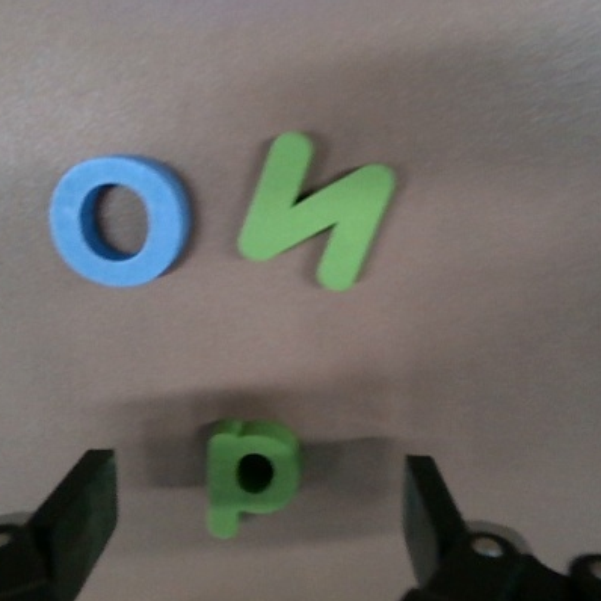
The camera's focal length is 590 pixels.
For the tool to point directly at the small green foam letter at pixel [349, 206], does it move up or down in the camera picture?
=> up
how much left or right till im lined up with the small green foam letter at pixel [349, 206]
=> right by 23 mm
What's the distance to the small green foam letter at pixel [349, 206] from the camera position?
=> 137 mm
